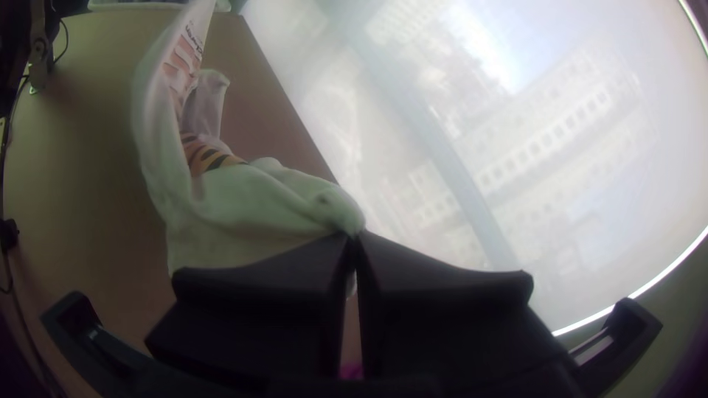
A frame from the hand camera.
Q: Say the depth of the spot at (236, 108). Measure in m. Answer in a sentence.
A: It's 0.526 m away.
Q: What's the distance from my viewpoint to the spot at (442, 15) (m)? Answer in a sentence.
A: The spot at (442, 15) sits about 0.603 m away.
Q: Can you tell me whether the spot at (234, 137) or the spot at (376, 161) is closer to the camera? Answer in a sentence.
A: The spot at (234, 137) is nearer.
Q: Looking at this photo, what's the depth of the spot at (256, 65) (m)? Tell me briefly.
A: 0.648 m or so.
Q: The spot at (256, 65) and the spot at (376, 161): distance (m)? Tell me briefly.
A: Straight line: 0.475 m.
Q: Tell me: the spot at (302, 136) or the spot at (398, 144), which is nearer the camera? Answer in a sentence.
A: The spot at (302, 136) is closest.
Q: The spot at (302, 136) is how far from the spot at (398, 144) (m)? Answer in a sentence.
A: The distance is about 0.302 m.
